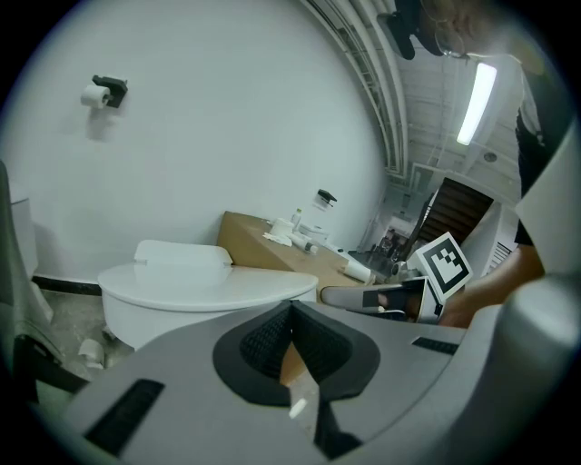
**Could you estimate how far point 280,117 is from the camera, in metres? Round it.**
The camera is 0.75 m from point 280,117.

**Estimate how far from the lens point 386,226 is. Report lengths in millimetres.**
Roughly 3661 mm.

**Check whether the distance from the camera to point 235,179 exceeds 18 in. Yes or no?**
Yes.

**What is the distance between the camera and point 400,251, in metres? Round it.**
It's about 3.39 m away.

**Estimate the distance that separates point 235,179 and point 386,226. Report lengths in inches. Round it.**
It comes to 172 in.

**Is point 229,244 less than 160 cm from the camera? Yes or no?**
Yes.

